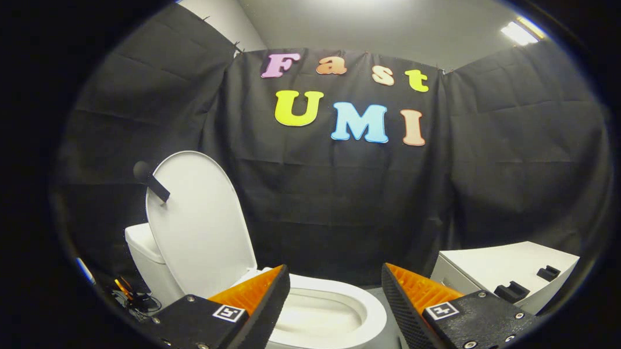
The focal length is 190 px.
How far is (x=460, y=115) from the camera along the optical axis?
99.6 centimetres

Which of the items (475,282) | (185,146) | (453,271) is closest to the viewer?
(475,282)

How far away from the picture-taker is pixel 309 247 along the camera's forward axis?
3.741 ft

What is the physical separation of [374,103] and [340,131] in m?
0.330

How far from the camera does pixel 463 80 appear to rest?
964mm

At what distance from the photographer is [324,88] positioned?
1.151 m

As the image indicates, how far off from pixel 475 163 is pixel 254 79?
5.219 ft

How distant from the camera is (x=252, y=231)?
1153 millimetres

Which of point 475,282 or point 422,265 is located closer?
point 475,282

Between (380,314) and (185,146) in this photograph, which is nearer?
(380,314)

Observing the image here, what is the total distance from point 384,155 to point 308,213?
628mm

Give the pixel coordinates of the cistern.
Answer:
[143,247]

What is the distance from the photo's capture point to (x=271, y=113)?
115.2 cm

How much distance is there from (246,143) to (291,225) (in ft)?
2.134

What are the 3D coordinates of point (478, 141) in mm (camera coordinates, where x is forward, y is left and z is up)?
(846, -1044, 274)

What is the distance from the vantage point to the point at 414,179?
1108mm

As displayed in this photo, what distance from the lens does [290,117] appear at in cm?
115.0

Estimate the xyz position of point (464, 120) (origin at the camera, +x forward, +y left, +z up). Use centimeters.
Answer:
(96.7, -105.2, 47.1)
